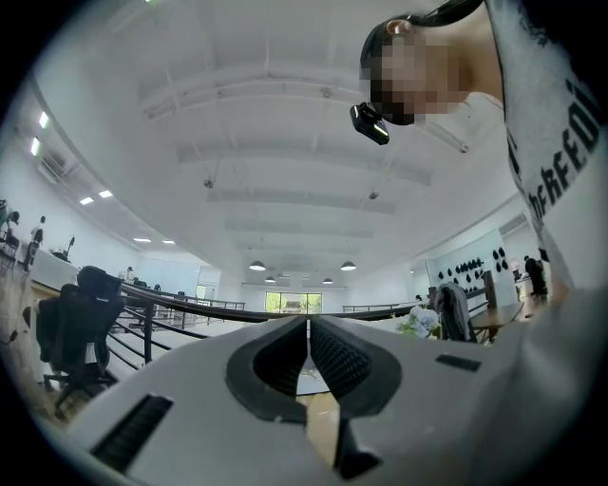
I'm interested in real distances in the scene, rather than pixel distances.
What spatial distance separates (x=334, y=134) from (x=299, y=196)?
1.835 metres

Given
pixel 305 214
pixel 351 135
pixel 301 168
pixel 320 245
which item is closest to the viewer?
pixel 351 135

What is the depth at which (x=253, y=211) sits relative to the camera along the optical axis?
4.163 metres

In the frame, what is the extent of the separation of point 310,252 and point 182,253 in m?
5.361

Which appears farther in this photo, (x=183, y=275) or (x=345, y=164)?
(x=183, y=275)

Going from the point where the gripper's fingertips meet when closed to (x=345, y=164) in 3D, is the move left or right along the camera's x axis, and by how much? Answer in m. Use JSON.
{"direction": "right", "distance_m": 0.742}

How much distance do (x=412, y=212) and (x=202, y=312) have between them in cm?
483.3

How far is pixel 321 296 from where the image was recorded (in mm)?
7284

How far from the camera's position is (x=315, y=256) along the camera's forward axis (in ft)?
22.442

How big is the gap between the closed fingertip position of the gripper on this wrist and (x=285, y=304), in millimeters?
7605

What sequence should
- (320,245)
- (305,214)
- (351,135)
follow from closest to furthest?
(351,135), (305,214), (320,245)

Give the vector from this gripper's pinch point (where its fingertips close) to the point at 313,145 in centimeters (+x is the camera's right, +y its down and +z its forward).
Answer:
(11.3, -179.3, 215.9)

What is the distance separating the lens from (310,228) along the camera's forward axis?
5.001 metres

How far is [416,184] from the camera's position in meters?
2.879

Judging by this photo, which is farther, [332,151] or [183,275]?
[183,275]

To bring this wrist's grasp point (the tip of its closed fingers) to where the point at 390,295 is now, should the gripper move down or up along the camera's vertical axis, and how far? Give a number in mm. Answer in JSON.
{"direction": "down", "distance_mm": 1819}

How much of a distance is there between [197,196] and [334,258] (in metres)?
5.996

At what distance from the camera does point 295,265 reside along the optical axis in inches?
284.59

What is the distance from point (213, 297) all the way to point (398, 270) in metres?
6.967

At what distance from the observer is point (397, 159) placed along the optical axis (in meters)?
2.357

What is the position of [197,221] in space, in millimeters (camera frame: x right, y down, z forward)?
(-3018, -586, 3381)

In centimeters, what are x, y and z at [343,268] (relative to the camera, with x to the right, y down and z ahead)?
(126.7, 86.9, 474.7)

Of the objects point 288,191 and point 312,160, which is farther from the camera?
point 288,191

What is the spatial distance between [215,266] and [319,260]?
4571 mm

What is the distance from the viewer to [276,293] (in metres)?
7.102

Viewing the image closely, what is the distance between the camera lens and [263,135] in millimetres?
2072

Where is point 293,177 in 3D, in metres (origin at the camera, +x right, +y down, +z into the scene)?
(-0.297, -1.469, 3.061)
